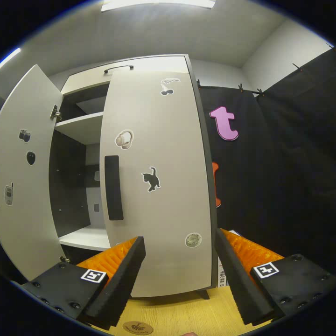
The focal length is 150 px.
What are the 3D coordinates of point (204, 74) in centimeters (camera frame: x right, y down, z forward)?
(43.5, -129.9, 144.3)

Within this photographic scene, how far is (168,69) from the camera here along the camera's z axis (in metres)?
0.42

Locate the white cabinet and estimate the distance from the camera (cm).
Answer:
(85,79), 42.0 cm

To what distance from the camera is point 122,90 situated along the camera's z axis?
389 mm

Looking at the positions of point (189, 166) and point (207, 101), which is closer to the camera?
point (189, 166)

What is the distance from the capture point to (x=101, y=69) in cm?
43.0

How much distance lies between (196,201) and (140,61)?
60.6 cm

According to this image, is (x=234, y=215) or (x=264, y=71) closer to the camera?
(x=234, y=215)

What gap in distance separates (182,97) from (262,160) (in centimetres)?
81.2

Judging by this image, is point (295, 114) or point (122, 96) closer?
point (122, 96)

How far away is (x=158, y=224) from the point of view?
1.052 feet

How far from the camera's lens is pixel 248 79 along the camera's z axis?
1543mm

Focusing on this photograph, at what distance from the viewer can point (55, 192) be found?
41.9 centimetres

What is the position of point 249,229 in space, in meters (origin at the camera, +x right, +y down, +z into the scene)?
(0.536, 0.459, 0.808)

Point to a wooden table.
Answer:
(173, 313)

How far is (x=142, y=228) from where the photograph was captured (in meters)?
0.32

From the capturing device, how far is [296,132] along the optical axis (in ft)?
2.42

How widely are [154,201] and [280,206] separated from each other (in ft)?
3.29

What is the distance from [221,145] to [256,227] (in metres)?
0.67
